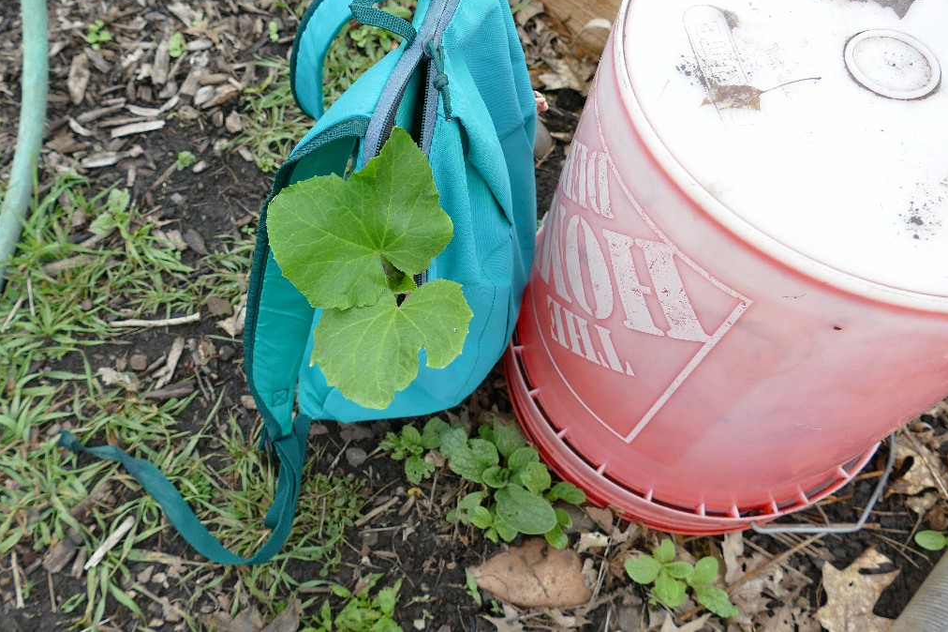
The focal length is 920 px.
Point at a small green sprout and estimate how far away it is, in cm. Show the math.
Location: (680, 579)
Edge pixels: (630, 559), (737, 609)
Size in pixels = sqrt((737 - 630)**2 + (609 - 559)**2) = 118 px
Physical size ~ 9.4 cm
Distance from the camera = focal length * physical size / size in pixels = 920 * 9.4 / 118 = 73.3 cm
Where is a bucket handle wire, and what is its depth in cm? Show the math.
Location: (837, 526)
Edge pixels: (761, 533), (894, 467)
Size in pixels = sqrt((894 - 761)**2 + (533 - 467)**2) = 148 px
Physical size ~ 12.5 cm
Distance from the camera = focal length * physical size / size in pixels = 920 * 12.5 / 148 = 77.7 cm
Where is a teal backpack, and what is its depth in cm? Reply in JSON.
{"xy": [468, 180], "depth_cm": 63.3}
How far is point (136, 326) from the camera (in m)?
0.870
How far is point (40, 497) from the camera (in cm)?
79.2
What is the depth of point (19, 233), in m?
0.909
